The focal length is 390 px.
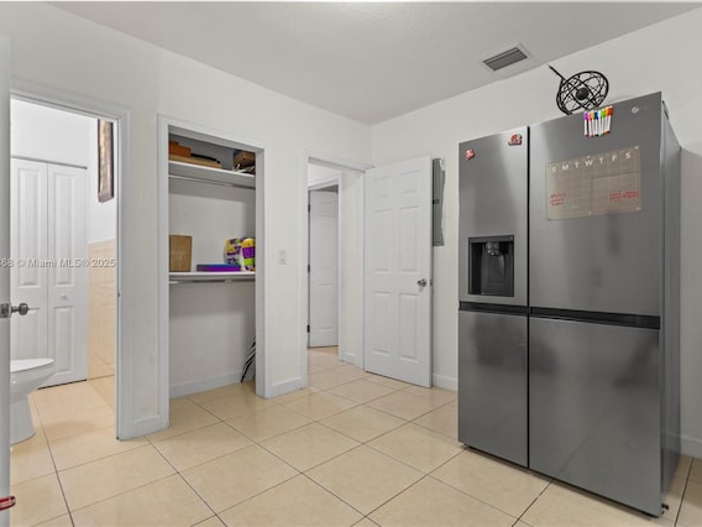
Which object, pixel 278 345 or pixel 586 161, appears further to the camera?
pixel 278 345

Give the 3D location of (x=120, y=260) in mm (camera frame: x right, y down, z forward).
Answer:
(-1444, -18, 2456)

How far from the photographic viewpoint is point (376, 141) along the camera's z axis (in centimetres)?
414

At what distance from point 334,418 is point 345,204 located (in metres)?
2.39

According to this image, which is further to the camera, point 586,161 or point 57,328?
point 57,328

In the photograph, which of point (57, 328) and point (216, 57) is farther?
point (57, 328)

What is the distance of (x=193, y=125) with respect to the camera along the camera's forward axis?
2791mm

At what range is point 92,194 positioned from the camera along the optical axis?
3698mm

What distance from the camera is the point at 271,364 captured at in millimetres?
3279

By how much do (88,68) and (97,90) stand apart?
0.42 ft

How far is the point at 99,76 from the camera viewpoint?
7.78ft

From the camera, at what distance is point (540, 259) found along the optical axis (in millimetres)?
2036

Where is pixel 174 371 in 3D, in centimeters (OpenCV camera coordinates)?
(-148, 91, 329)

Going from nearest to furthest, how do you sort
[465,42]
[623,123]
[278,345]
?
1. [623,123]
2. [465,42]
3. [278,345]

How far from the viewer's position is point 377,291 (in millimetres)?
3915

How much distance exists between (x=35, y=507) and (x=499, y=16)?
3.48 metres

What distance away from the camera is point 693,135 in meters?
2.27

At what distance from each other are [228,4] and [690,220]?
2927 millimetres

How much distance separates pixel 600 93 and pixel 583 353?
1.47 meters

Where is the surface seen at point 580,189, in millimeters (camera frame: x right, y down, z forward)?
(1118, -358, 1903)

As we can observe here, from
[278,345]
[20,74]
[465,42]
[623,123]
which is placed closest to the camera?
[623,123]

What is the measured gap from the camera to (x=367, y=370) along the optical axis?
403 cm

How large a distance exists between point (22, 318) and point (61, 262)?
56 centimetres
